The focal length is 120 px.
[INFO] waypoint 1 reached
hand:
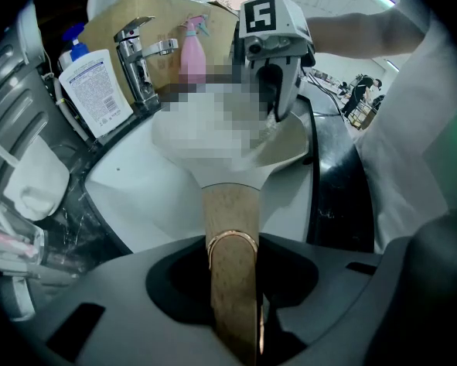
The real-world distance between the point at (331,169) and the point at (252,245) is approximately 5.7 inches.
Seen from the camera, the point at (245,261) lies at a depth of 2.7 inches.
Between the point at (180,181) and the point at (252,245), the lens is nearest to the point at (252,245).
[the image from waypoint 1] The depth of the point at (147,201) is 6.3 inches.
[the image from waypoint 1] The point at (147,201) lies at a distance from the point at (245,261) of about 6.5 inches.
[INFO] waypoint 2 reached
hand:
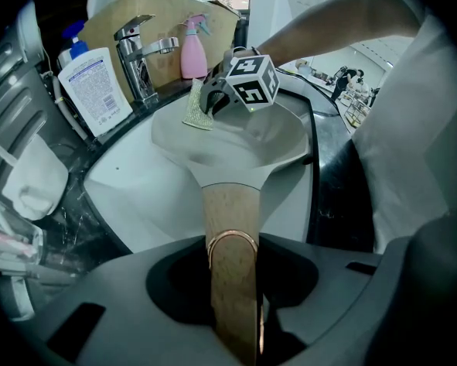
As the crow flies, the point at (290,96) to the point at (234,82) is 8.2 inches.
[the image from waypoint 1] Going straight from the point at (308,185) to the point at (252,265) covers 5.4 inches.
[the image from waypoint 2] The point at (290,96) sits 10.1 inches from the camera.
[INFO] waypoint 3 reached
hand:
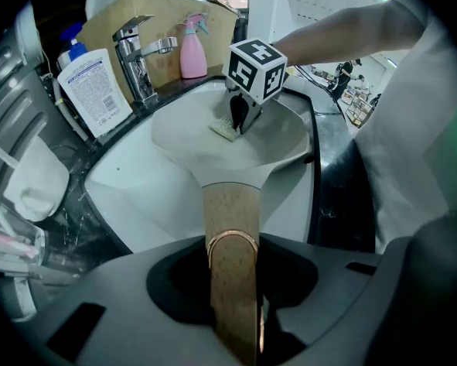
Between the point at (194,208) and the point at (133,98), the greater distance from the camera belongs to the point at (133,98).
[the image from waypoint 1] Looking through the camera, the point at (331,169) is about 5.0 inches away.
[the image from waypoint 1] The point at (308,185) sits 5.9 inches from the camera.
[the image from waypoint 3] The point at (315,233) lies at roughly 3.4 inches from the camera.
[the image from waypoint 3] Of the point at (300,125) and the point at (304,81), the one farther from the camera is the point at (304,81).
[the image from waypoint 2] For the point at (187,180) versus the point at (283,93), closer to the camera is the point at (187,180).
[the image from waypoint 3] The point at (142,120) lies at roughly 7.3 inches from the camera.
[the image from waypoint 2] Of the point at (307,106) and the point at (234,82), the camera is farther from the point at (307,106).
